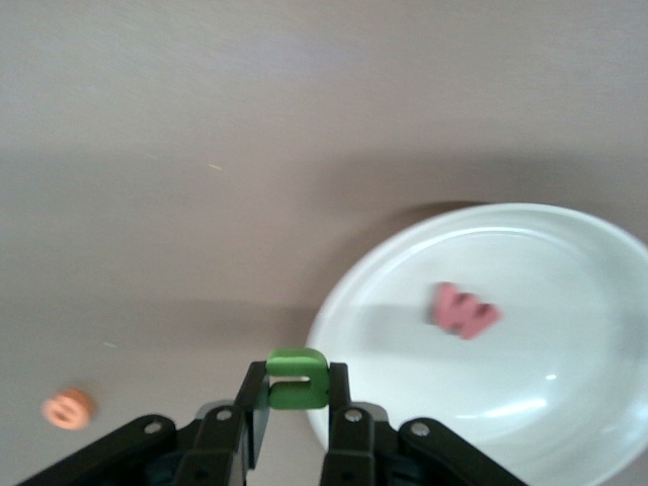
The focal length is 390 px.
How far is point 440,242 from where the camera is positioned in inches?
7.89

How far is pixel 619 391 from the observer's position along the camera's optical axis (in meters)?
0.22

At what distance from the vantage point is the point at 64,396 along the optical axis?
25.0 cm

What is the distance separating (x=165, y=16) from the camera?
183mm

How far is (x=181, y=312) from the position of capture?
233 mm

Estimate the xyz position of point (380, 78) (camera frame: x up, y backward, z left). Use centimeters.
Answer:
(8.0, -18.7, -2.6)

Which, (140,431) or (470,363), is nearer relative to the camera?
(140,431)

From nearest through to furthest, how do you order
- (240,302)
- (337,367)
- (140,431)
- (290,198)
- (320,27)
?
(140,431) < (337,367) < (320,27) < (290,198) < (240,302)

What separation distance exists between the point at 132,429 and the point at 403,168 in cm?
16.0

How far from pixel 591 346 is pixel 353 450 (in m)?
0.19

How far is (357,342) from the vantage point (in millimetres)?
223

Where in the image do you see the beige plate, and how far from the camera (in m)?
[552, 259], 0.203 m

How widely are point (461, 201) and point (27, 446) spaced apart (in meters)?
0.33

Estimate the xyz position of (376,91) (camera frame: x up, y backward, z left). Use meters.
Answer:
(0.074, -0.189, -0.024)

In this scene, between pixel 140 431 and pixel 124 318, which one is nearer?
pixel 140 431

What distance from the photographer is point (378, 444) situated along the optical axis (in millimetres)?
111

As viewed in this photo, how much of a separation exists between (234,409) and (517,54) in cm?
19.3

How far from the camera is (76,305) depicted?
235 mm
